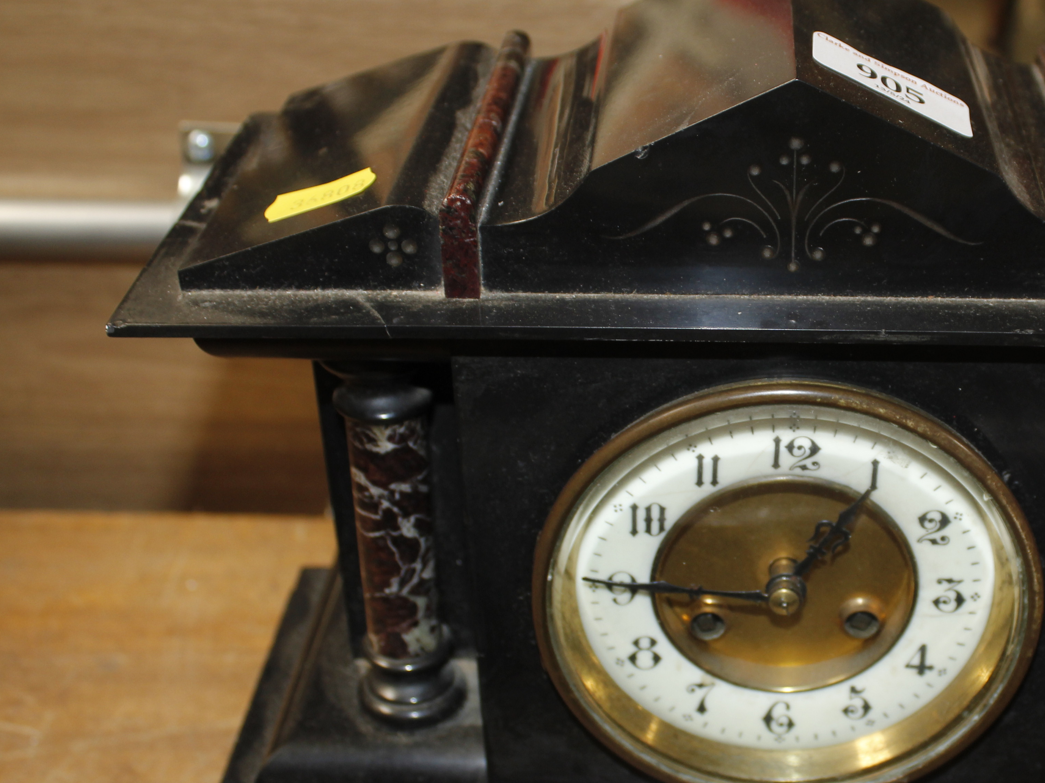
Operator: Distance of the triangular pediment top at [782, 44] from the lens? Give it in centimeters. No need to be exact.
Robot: About 61 centimeters.
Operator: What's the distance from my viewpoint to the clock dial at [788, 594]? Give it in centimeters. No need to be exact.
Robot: About 64 centimeters.
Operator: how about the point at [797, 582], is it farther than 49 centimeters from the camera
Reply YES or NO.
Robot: YES.
